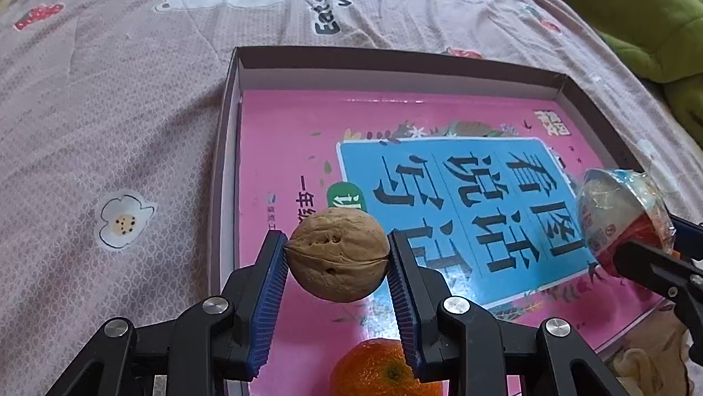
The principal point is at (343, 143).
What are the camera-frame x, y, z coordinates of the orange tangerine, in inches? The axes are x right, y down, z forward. (0.5, 2.9, 3.5)
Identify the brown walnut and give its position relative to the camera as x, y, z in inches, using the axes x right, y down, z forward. (0.0, 1.2, 4.0)
